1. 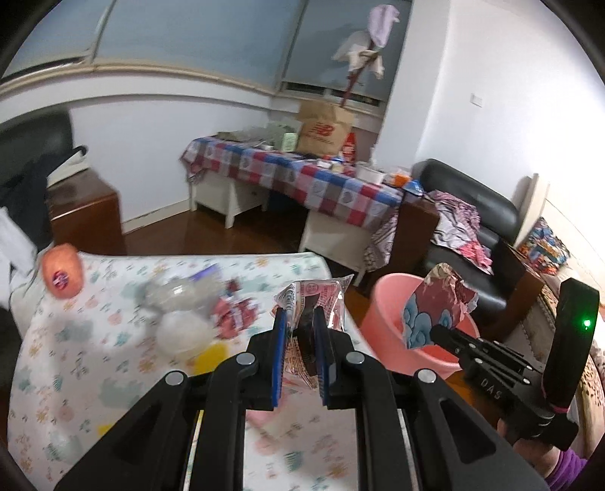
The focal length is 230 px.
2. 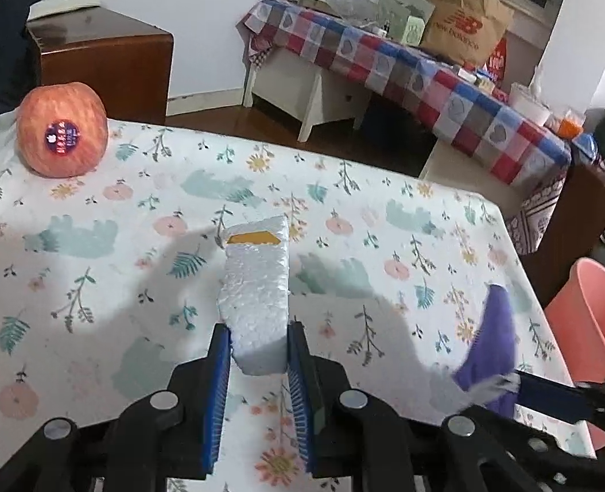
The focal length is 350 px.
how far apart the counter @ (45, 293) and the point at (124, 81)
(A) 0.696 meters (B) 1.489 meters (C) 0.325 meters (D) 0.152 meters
(C) 0.325 meters
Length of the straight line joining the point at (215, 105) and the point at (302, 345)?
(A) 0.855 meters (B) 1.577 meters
(B) 1.577 meters
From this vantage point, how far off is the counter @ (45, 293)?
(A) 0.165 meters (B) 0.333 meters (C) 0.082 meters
(A) 0.165 meters
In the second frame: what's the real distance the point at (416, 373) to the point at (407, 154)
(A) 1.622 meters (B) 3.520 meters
(A) 1.622 meters
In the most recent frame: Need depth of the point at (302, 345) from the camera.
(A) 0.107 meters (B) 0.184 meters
(A) 0.107 meters
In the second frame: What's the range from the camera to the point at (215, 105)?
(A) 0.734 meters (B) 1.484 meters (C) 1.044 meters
(B) 1.484 meters
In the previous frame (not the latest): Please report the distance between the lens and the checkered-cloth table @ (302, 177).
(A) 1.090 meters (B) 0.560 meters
(A) 1.090 meters
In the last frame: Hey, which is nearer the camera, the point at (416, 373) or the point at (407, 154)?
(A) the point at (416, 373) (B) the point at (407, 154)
(A) the point at (416, 373)
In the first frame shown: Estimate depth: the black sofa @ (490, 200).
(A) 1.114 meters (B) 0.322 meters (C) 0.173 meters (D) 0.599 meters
(A) 1.114 meters
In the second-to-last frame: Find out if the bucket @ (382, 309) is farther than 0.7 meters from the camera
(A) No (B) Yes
(A) No
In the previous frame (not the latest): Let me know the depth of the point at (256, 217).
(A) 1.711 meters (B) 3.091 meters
(A) 1.711 meters
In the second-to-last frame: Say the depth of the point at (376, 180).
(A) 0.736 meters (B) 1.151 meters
(B) 1.151 meters
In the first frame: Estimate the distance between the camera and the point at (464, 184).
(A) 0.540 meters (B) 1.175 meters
(B) 1.175 meters
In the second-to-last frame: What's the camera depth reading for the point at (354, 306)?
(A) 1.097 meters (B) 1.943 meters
(A) 1.097 meters
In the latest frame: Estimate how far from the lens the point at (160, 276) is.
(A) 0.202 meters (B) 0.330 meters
(A) 0.202 meters
